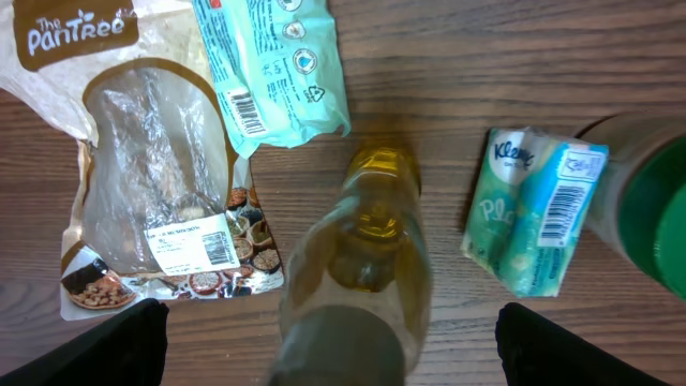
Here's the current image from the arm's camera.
[request] Seen from the camera, does reaching the barcode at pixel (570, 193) from its left put the hand between the pale green packet at pixel (268, 36) and the barcode?
[reply] yes
[request] Is the barcode closer to the image's right edge than to its left edge?
[reply] yes
[request] If the pale green packet at pixel (268, 36) drifted to the right in the image and the green-lidded jar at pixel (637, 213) didn't move, would the two get closer horizontally?
[reply] yes
[request] In OpenGL-style texture coordinates with v = 0 at the bottom of the image, which has the greater v, the pale green packet at pixel (268, 36) or the green-lidded jar?
[reply] the pale green packet
[request] If this photo were flipped upside down, would the pale green packet at pixel (268, 36) appear above the green-lidded jar?
[reply] no
[request] A stop to keep the green-lidded jar from being dragged toward the gripper should go on which side of the green-lidded jar, right or left, in the camera's view?
[reply] left
